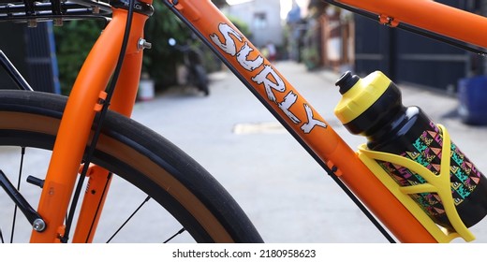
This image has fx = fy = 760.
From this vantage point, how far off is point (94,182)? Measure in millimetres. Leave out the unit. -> 807
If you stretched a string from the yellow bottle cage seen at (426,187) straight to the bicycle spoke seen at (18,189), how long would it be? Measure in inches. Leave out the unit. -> 16.4
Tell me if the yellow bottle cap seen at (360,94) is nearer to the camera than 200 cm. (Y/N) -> Y.
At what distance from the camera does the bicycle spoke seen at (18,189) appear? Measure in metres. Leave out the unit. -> 0.772
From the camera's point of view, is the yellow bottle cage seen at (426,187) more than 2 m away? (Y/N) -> N.
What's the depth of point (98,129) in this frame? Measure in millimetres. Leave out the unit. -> 691
